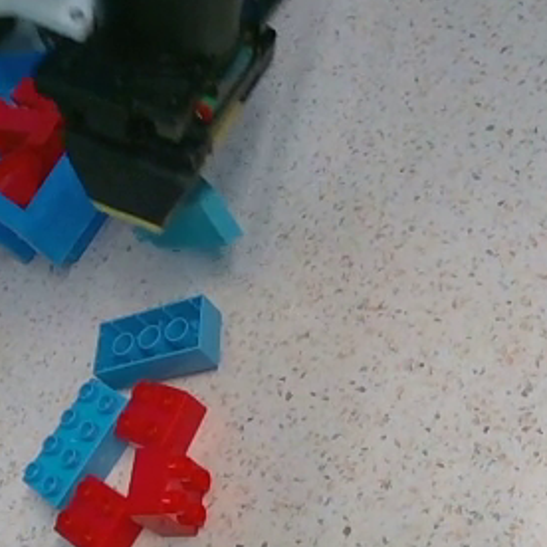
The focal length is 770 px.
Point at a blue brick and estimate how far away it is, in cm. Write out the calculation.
Position in the image: (161, 343)
Edge pixels: (96, 358), (220, 329)
Size in pixels = √((220 − 96)² + (358 − 329)²) = 127 px
Physical size ≈ 6.8 cm
Depth = focal length × physical size ÷ size in pixels = 770 × 6.8 ÷ 127 = 41.2 cm
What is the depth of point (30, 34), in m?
0.297
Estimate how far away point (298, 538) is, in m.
0.319
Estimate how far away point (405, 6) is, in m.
0.436
